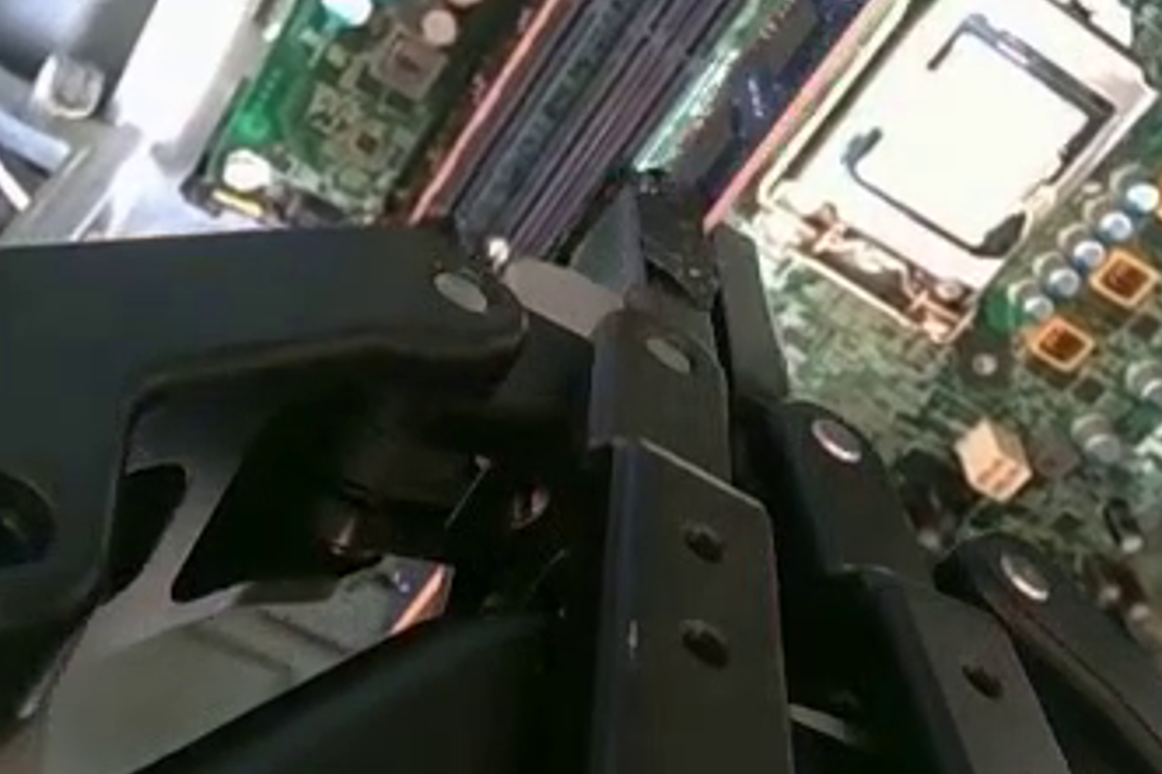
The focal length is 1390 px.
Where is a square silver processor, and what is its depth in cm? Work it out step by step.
Location: (995, 96)
Edges: (838, 278), (1074, 10)
Size in the image = √((1074 - 838)² + (278 - 10)²) = 357 px
Real size ≈ 6.6 cm
Depth = focal length · real size / size in the image = 1390 · 6.6 / 357 = 25.7 cm
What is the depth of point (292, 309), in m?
0.098
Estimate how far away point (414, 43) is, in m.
0.246
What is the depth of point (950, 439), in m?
0.300
